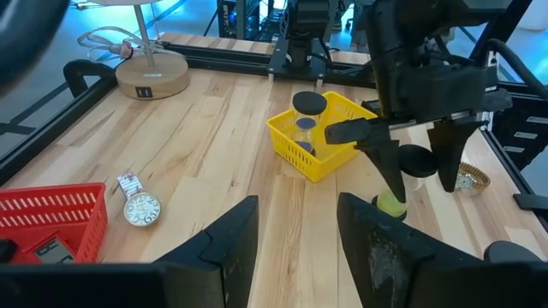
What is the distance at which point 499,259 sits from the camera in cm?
21.9

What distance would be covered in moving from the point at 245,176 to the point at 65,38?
3.32 meters

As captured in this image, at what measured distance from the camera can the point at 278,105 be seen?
1.781ft

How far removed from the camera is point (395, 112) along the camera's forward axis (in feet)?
0.90

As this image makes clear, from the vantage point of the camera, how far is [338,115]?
1.570 ft

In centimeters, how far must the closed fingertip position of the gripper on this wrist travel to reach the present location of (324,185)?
29.7

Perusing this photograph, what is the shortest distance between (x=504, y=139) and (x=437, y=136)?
480 millimetres

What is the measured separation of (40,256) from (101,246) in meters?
0.05

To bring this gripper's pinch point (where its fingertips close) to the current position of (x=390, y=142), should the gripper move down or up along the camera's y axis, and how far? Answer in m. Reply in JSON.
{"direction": "up", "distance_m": 0.033}

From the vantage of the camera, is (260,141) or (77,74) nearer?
(260,141)

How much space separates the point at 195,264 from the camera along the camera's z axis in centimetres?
5.6

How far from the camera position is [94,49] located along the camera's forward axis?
532 mm

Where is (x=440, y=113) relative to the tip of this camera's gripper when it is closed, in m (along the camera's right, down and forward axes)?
(0.133, -0.057, 0.129)

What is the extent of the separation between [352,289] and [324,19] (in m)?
0.45

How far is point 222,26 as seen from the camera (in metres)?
2.29

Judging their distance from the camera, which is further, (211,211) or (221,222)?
(211,211)

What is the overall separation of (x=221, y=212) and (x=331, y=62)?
0.43 metres

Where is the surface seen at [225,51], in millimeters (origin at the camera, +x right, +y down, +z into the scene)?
(-121, -254, 669)

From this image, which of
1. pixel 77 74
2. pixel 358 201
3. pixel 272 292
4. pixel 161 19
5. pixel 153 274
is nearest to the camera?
pixel 153 274

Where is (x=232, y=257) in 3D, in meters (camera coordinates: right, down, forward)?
(-0.010, 0.023, 0.064)

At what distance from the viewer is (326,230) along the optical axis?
0.34m

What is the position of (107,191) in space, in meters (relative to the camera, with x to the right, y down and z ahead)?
(-0.227, 0.047, 0.372)

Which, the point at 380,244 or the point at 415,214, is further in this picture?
the point at 415,214

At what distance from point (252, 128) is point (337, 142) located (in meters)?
0.24

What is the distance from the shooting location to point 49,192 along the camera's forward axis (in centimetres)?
30.0

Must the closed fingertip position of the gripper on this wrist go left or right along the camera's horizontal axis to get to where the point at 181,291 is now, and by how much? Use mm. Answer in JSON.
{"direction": "left", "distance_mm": 23}

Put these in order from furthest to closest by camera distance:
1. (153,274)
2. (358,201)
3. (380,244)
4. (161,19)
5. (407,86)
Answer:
(161,19) > (407,86) > (358,201) > (380,244) > (153,274)
